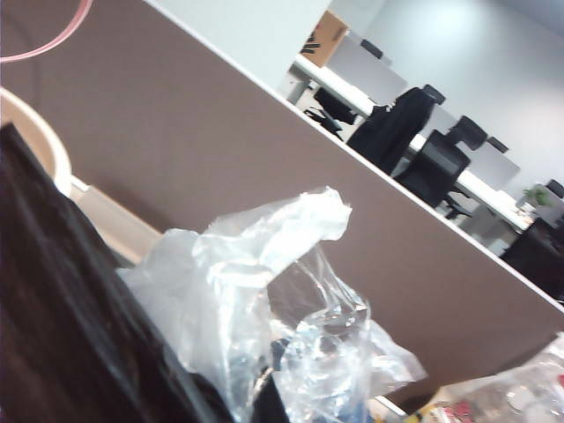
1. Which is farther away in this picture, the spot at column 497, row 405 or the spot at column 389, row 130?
The spot at column 389, row 130
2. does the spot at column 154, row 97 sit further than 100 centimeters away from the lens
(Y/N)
N
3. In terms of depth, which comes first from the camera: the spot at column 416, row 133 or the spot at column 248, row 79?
The spot at column 248, row 79
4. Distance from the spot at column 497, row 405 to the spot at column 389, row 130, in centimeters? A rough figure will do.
Approx. 224 centimeters
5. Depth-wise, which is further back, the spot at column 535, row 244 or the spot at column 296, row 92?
The spot at column 296, row 92
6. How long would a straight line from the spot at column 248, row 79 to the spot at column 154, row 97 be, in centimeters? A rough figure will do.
Approx. 15 centimeters
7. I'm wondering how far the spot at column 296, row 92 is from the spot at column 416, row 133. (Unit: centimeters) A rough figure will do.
Approx. 125 centimeters
